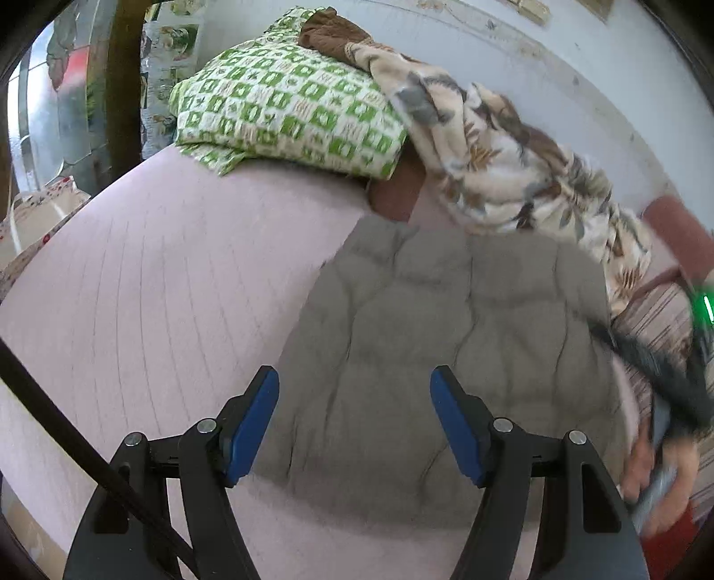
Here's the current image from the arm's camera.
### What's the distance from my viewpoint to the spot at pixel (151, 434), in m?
The spot at pixel (151, 434) sits about 0.176m away.

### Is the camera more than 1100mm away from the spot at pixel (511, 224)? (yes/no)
no

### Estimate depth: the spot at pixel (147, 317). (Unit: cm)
About 24.7cm from the camera.

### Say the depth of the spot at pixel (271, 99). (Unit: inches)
Close to 14.5in.

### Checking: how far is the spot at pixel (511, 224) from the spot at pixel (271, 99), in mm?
Somewhere around 518mm.

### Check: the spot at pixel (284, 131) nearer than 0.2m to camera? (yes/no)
no

